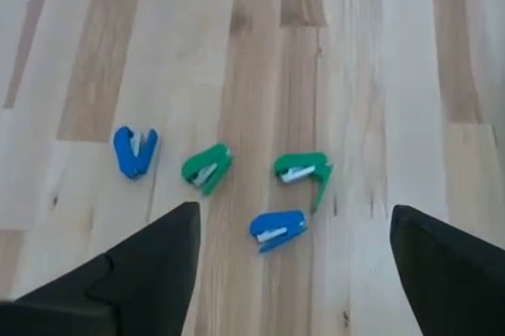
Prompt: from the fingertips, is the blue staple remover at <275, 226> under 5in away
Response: Nope

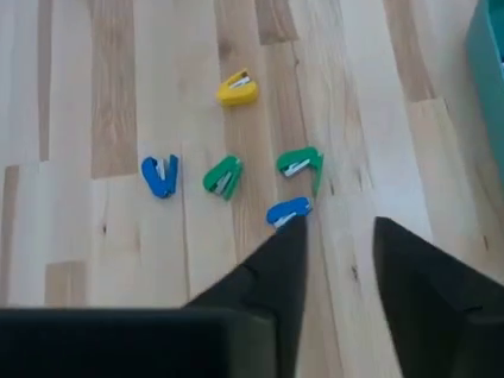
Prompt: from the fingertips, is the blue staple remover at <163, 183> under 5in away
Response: Nope

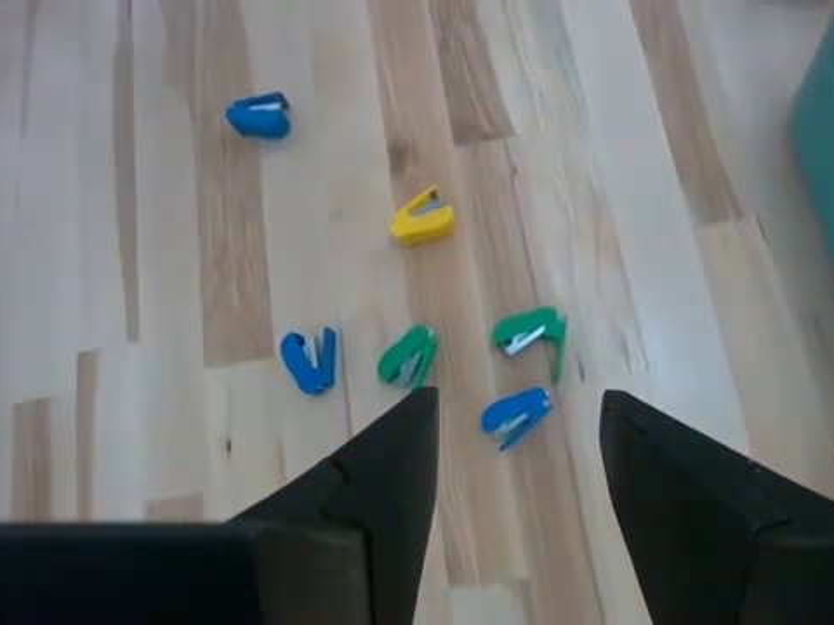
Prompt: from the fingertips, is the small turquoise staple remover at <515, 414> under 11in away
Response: Yep

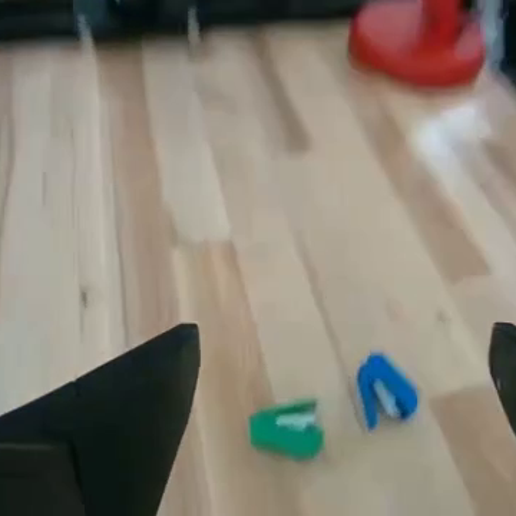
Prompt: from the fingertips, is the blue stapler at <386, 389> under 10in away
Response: Yep

